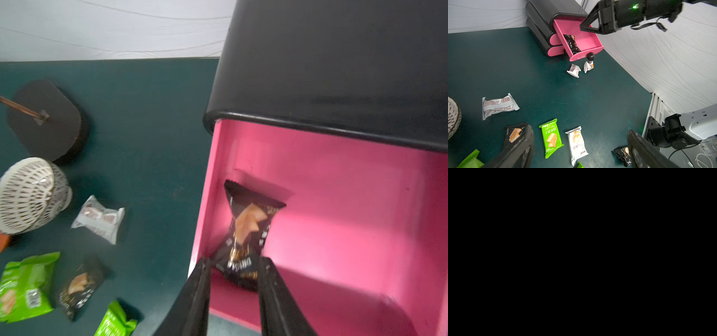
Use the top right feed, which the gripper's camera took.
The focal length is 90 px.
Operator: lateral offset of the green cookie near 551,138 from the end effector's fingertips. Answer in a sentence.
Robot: The left/right gap between the gripper fingers and the green cookie near 551,138 measures 0.08 m to the left.
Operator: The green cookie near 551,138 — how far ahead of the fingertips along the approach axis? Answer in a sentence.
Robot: The along-axis distance from the fingertips to the green cookie near 551,138 works out to 0.10 m.
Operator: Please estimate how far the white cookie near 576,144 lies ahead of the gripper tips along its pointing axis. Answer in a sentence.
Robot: The forward distance from the fingertips along the gripper's axis to the white cookie near 576,144 is 0.10 m.
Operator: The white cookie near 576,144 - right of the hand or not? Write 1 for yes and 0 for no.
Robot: 0
